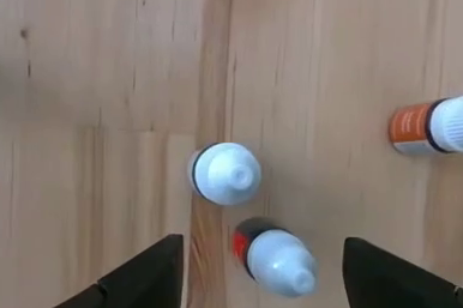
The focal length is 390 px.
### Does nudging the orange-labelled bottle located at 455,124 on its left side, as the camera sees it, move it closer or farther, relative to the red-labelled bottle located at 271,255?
farther

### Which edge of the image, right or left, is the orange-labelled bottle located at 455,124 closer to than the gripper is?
right

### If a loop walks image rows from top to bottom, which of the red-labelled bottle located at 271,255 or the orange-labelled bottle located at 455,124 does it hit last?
the red-labelled bottle

